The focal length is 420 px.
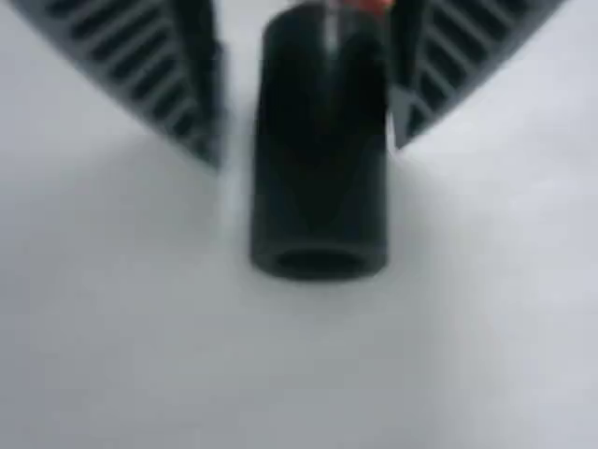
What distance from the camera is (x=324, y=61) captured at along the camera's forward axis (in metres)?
0.079

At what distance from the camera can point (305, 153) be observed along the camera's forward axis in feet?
0.255

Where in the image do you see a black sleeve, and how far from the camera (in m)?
(320,160), 0.077 m

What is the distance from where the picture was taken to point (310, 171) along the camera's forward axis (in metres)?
0.077

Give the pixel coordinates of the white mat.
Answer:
(112,355)

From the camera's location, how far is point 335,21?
81mm
